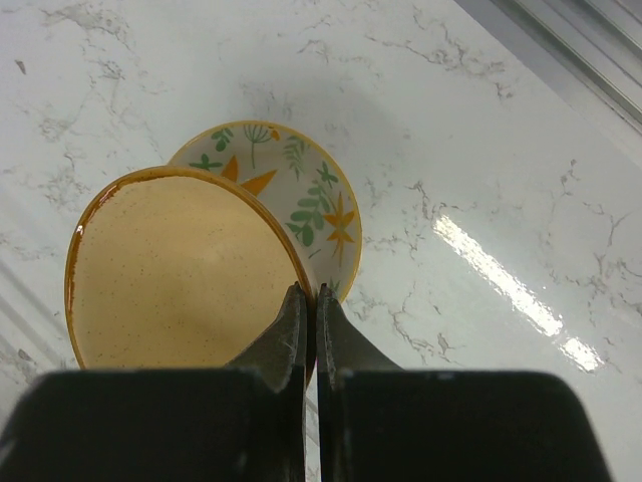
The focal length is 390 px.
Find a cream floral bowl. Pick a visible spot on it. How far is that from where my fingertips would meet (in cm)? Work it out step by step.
Where the fingertips would meet: at (314, 296), depth ≈ 14.9 cm
Cream floral bowl: at (277, 163), depth ≈ 22.9 cm
Ahead = object depth - fingertip depth = 22.9 - 14.9 = 8.0 cm
Right of the fingertips ≈ -2.2 cm
Down from the fingertips ≈ -6.7 cm
Straight-line distance = √(ahead² + right² + down²) = √(8.0² + (-2.2)² + (-6.7)²) = 10.7 cm
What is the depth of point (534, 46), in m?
0.215
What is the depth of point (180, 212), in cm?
16.1
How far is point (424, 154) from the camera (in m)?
0.234
